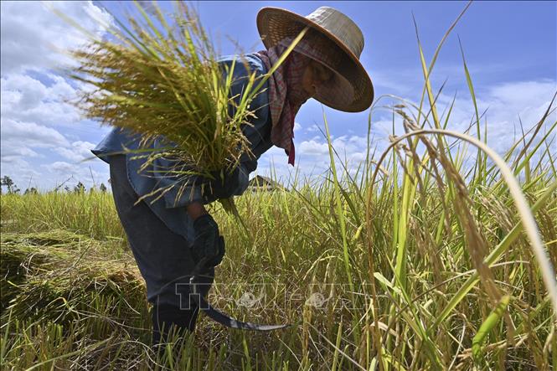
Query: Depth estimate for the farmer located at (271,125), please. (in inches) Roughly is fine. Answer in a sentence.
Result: The camera sees the farmer located at (271,125) at a depth of 81 in.
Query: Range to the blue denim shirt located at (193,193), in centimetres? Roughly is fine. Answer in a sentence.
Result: The blue denim shirt located at (193,193) has a depth from the camera of 180 cm.
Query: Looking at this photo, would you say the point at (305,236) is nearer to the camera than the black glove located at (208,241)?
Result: No.
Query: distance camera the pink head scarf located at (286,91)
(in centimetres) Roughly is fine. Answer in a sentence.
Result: The depth of the pink head scarf located at (286,91) is 194 cm.
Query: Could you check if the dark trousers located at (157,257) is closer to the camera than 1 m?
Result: No.
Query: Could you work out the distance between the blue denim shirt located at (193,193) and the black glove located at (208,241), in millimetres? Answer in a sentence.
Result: The blue denim shirt located at (193,193) and the black glove located at (208,241) are 160 mm apart.
